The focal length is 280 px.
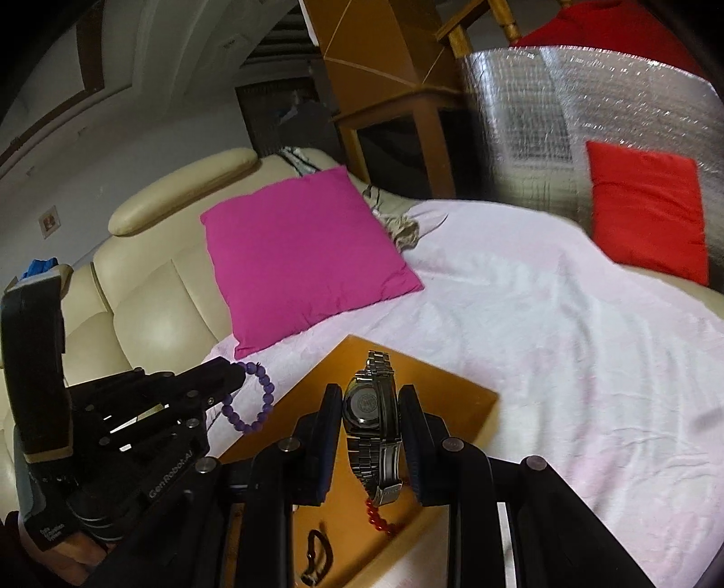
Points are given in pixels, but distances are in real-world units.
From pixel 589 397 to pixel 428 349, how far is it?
8.96 inches

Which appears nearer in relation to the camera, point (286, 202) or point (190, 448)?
point (190, 448)

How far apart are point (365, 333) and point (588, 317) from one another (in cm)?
36.3

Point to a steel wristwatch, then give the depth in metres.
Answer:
(371, 415), 0.112 metres

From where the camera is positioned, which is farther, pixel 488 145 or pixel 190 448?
pixel 488 145

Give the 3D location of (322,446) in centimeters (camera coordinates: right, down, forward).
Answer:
(-1.4, 4.1, 8.1)

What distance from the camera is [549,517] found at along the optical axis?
0.044 metres

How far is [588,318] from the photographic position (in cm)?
32.0

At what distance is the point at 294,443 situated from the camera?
79 mm

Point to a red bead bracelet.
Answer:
(382, 523)

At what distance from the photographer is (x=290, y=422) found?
306 millimetres

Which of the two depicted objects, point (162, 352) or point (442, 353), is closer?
point (442, 353)

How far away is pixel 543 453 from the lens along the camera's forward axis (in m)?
0.207

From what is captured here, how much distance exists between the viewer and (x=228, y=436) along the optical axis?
0.351m

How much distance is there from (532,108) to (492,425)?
3.106 ft

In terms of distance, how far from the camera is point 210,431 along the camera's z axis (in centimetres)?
37.0

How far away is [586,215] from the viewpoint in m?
0.651

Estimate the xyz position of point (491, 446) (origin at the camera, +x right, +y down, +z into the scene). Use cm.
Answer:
(12.5, 12.8, 23.7)

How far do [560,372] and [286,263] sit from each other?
1.564 ft
